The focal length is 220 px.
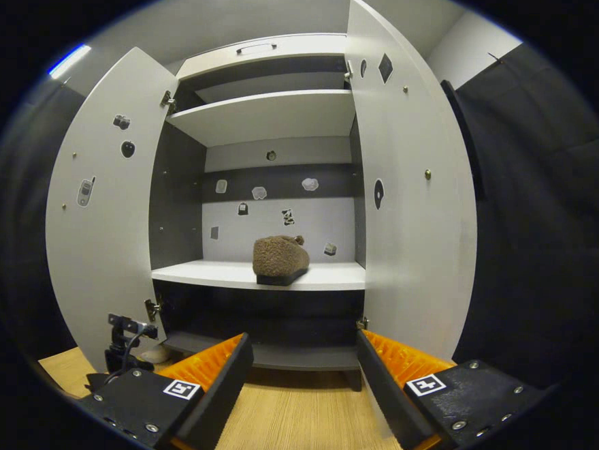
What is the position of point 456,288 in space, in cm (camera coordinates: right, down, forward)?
(10.0, 4.4, 10.6)

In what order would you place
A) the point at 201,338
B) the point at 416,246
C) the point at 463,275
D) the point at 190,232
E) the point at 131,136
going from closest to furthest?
1. the point at 463,275
2. the point at 416,246
3. the point at 131,136
4. the point at 201,338
5. the point at 190,232

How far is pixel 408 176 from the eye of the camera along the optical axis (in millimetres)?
187

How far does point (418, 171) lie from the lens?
163 millimetres

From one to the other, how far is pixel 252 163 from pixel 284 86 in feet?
1.068

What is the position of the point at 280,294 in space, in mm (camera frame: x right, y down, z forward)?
(-63, 252, 667)

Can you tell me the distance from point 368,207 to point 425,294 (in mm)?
222

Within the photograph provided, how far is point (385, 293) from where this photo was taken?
0.253 m

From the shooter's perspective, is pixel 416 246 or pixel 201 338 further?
pixel 201 338

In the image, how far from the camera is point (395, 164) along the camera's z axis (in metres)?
0.217

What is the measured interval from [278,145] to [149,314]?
0.688 m

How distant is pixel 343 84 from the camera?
1.829 feet

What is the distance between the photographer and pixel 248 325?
1.852ft

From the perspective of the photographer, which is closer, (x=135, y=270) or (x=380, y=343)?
(x=380, y=343)

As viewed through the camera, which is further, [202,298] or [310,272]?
[202,298]

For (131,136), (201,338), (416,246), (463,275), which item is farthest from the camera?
(201,338)

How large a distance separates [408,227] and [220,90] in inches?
28.84

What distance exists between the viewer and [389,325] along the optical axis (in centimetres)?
22.4

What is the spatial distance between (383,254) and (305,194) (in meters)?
0.450

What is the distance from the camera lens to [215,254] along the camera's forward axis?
28.10 inches

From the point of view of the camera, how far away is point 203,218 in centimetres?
72.0

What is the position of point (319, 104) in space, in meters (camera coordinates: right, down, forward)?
(0.050, -0.348, 0.475)

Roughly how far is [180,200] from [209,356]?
0.582 m
